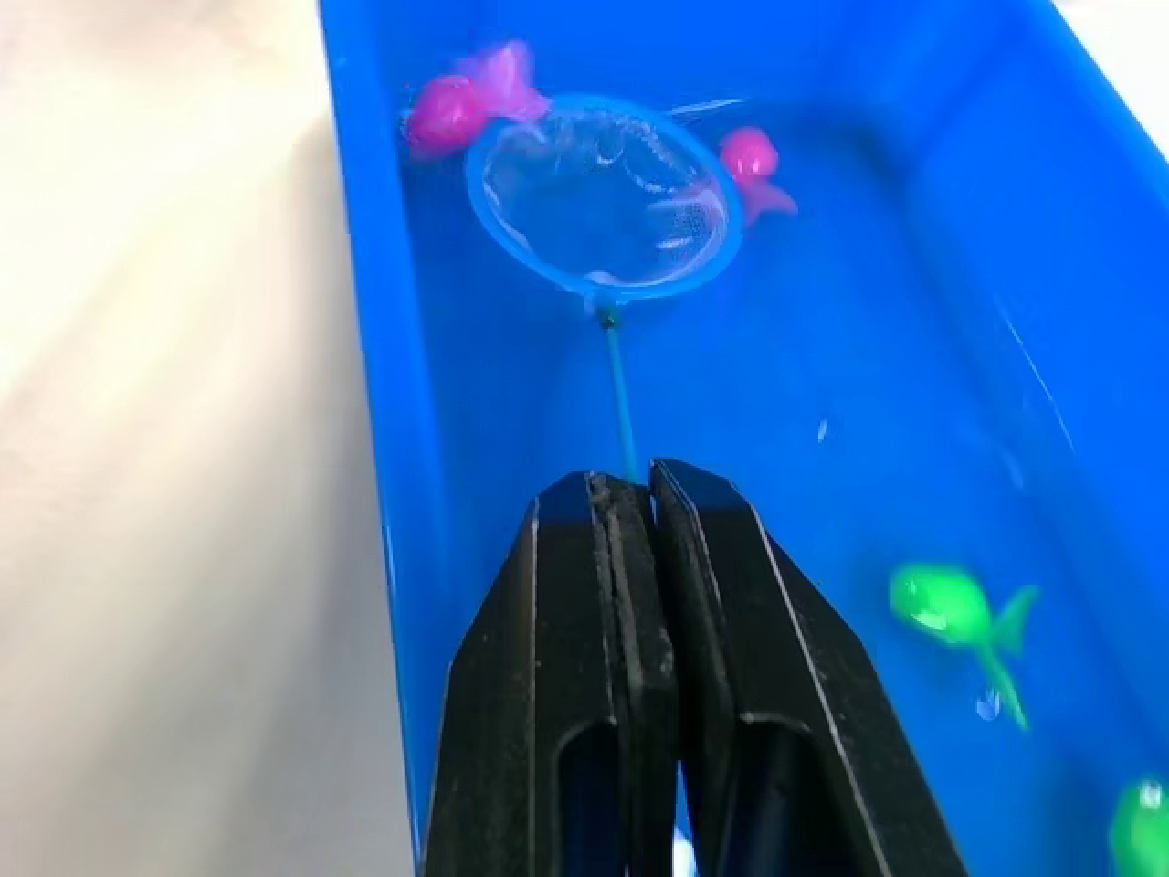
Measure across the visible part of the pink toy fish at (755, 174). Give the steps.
True size ≈ 2.7 cm
Opposite edges: (739, 128), (768, 209)
Size in pixels = √((768 − 739)² + (209 − 128)²) = 86 px
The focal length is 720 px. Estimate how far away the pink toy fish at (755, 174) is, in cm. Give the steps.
Depth = focal length × true size / size in pixels = 720 × 2.7 / 86 = 22.6 cm
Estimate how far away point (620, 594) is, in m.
0.066
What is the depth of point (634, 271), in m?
0.187
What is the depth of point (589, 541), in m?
0.071
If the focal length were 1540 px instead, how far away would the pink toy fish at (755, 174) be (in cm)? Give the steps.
Depth = focal length × true size / size in pixels = 1540 × 2.7 / 86 = 48.3 cm
